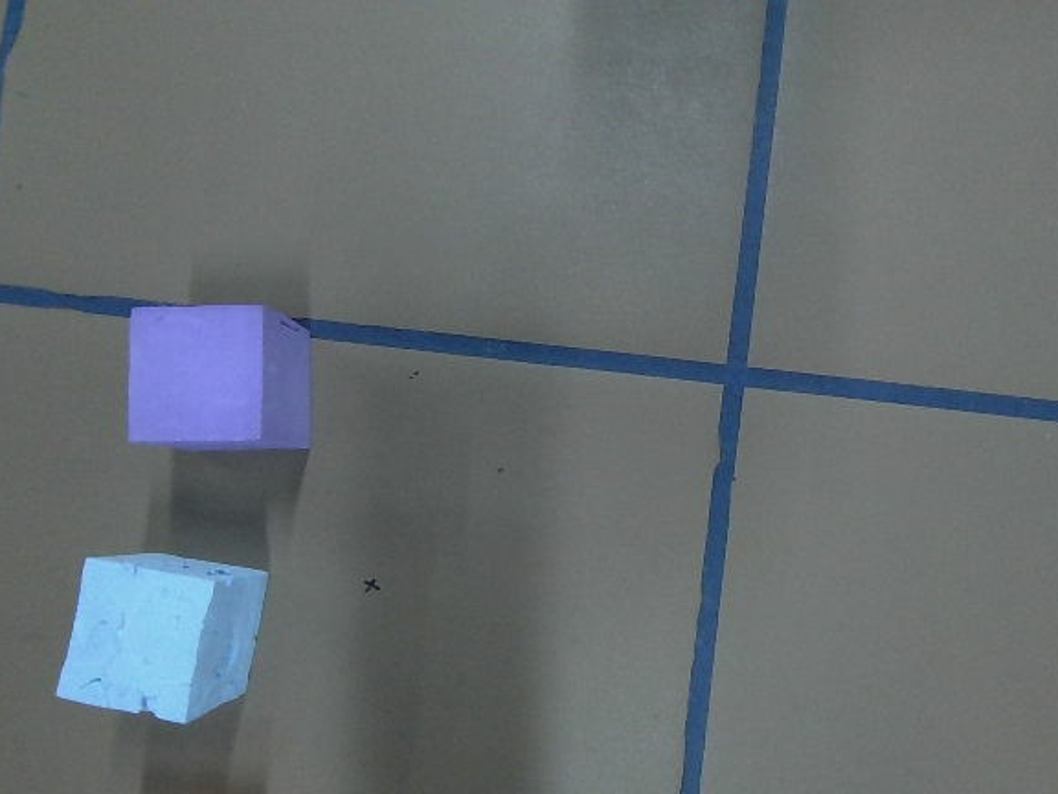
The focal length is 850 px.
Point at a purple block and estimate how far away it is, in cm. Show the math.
Position in the image: (217, 372)
Edge pixels: (129, 377), (309, 377)
Span in pixels = 309 − 129 = 180 px
Physical span ≈ 7.8 cm
Distance from the camera = focal length × physical span ÷ span in pixels = 850 × 7.8 ÷ 180 = 36.8 cm
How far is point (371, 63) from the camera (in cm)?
43.5
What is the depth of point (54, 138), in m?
0.439
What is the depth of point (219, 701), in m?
0.388
